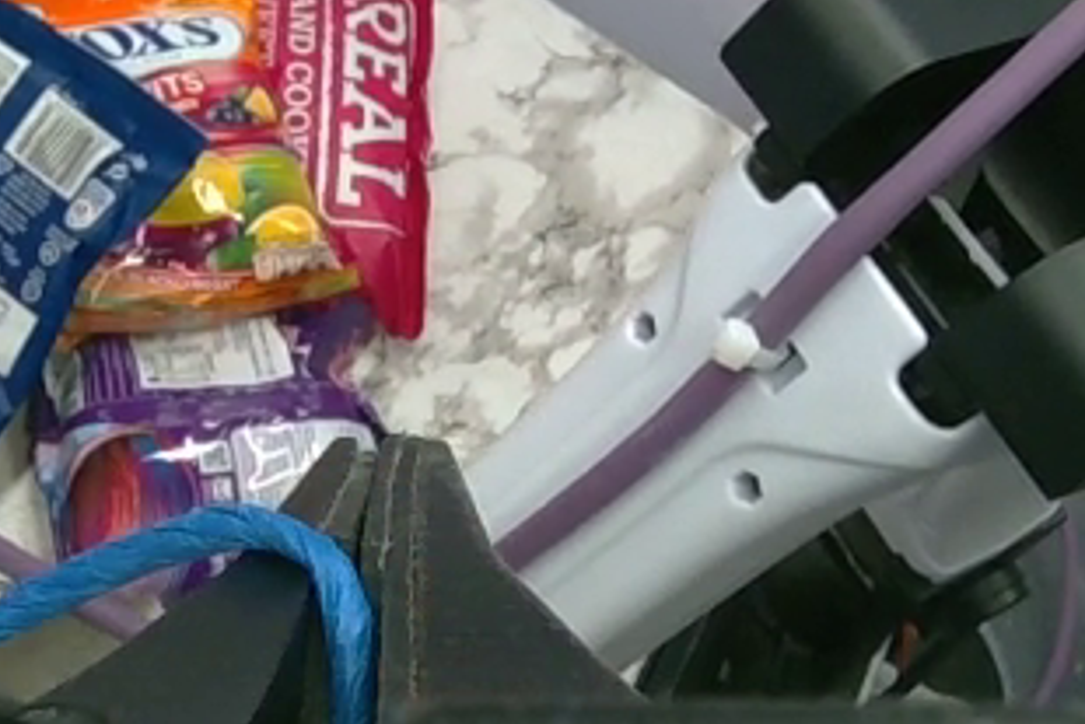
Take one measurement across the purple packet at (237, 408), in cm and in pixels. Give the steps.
True size ≈ 12.4 cm
Endpoints: (36, 458), (349, 381)
Size in the image = √((349 - 36)² + (458 - 381)²) = 322 px
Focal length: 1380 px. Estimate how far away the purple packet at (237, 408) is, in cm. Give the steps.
Depth = focal length · true size / size in the image = 1380 · 12.4 / 322 = 53.1 cm
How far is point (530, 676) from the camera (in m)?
0.083
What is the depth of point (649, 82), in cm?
76.7
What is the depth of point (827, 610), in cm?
55.0
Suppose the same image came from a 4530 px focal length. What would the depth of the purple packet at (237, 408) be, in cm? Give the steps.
Depth = focal length · true size / size in the image = 4530 · 12.4 / 322 = 174.4 cm
